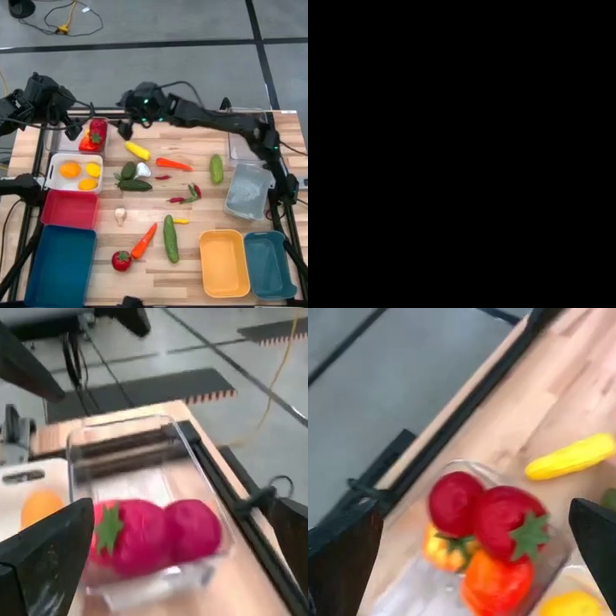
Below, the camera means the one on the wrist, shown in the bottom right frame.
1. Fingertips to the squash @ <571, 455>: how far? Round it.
The gap from the gripper tips to the squash @ <571, 455> is around 0.29 m.
